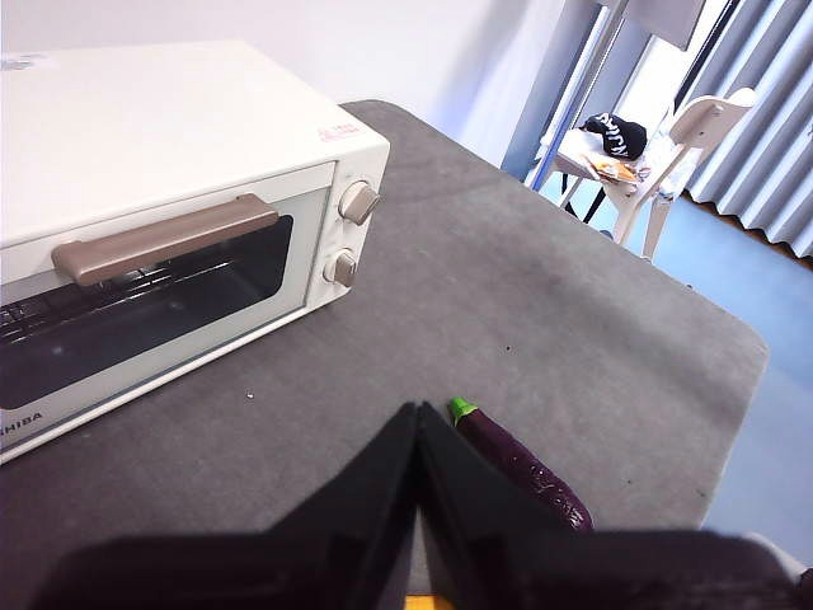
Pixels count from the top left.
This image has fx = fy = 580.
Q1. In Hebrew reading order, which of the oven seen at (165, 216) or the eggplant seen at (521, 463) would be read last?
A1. The oven.

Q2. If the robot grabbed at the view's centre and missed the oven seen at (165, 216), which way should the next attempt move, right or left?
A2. Left.

